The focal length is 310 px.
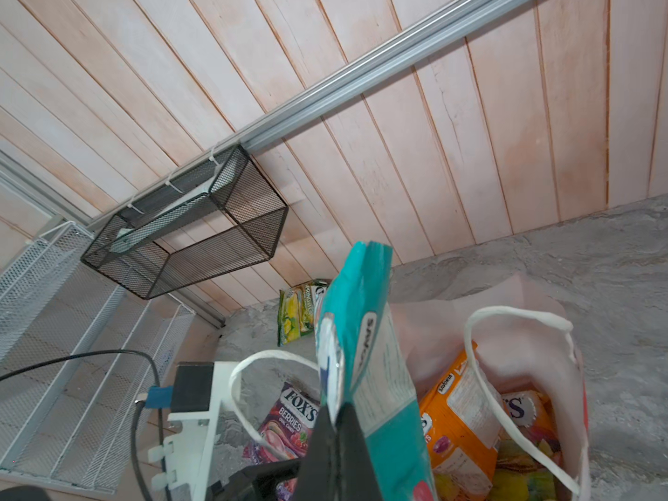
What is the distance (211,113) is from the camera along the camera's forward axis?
48.6cm

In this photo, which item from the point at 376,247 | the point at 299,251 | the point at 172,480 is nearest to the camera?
the point at 376,247

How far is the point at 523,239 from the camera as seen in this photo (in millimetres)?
552

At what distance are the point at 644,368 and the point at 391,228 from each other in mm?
386

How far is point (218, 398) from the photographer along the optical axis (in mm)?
219

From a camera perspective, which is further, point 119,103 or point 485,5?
point 119,103

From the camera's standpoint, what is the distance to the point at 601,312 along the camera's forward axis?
42.9 cm

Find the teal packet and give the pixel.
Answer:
(375, 357)

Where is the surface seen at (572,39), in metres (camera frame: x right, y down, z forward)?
(0.281, -0.233, 0.363)

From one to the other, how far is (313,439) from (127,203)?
2.134ft

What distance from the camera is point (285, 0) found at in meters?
0.372

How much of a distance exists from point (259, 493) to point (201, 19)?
48.4 cm

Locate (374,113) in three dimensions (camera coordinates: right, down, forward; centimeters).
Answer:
(5.8, -19.0, 45.4)

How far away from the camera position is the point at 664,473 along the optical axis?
322 millimetres

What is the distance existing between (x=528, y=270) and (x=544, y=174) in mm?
144

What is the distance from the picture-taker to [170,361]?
2.198 feet

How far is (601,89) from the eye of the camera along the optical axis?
0.394 m

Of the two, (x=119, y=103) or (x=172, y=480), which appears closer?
(x=172, y=480)
